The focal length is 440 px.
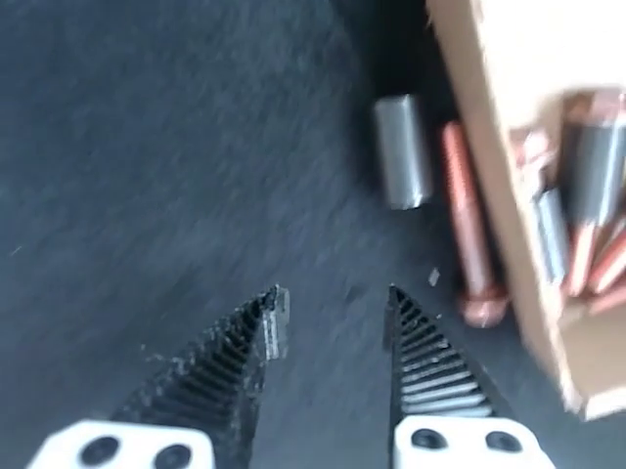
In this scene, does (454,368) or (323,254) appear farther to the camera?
(323,254)

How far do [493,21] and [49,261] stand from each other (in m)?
0.180

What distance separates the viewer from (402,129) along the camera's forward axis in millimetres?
143

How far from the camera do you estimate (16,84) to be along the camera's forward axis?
0.147 metres

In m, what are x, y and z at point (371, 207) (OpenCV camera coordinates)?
(0.018, -0.010, 0.167)

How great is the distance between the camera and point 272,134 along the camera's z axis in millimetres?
156

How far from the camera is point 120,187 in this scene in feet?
0.525

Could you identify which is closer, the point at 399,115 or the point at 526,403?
the point at 399,115

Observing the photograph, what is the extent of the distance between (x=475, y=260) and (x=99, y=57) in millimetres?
149

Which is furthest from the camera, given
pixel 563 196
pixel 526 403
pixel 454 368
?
pixel 526 403

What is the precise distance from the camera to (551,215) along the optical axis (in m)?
0.161

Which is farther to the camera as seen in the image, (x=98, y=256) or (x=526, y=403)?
(x=526, y=403)

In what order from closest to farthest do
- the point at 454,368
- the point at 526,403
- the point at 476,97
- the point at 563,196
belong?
1. the point at 454,368
2. the point at 476,97
3. the point at 563,196
4. the point at 526,403

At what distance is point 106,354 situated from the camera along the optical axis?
0.183 metres

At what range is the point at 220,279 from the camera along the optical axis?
0.570 feet

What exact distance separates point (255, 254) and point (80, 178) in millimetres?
68

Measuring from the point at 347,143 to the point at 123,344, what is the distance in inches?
4.79

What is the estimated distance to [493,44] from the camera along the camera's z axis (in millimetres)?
148

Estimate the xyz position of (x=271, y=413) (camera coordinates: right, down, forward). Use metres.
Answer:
(-0.023, 0.079, 0.196)

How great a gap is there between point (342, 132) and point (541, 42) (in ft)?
0.237

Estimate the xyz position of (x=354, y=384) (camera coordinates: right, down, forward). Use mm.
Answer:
(14, 65, 193)

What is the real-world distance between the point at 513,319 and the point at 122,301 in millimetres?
160

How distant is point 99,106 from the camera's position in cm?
15.0
